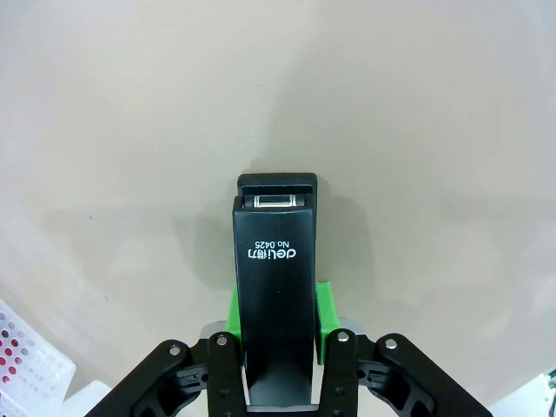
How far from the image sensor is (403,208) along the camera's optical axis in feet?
0.434

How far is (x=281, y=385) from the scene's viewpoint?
11.1 cm

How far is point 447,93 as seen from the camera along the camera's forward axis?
10.7 cm

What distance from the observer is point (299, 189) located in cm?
11.7

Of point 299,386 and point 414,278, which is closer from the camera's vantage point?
point 299,386

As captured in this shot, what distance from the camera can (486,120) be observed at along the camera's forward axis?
109 mm

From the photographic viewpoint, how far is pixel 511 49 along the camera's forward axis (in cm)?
9.3

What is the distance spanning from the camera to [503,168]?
4.67 inches

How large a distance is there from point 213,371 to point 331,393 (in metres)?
0.037

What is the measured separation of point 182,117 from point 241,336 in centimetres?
8.7

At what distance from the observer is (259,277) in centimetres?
10.2

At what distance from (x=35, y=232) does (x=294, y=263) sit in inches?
6.47

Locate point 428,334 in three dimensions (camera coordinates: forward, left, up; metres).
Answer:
(0.171, -0.093, -0.074)

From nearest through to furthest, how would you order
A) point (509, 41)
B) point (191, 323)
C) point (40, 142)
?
1. point (509, 41)
2. point (40, 142)
3. point (191, 323)

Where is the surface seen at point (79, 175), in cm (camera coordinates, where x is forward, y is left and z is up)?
(13.4, 9.8, 1.9)

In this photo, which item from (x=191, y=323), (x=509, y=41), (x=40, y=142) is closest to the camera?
(x=509, y=41)

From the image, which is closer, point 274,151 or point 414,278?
point 274,151

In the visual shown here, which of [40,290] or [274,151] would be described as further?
[40,290]

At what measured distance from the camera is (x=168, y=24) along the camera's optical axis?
10.1cm

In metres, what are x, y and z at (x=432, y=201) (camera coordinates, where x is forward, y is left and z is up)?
(0.130, -0.068, 0.006)

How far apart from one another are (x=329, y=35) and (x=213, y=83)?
1.86 inches

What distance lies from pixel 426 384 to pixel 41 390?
0.274 m
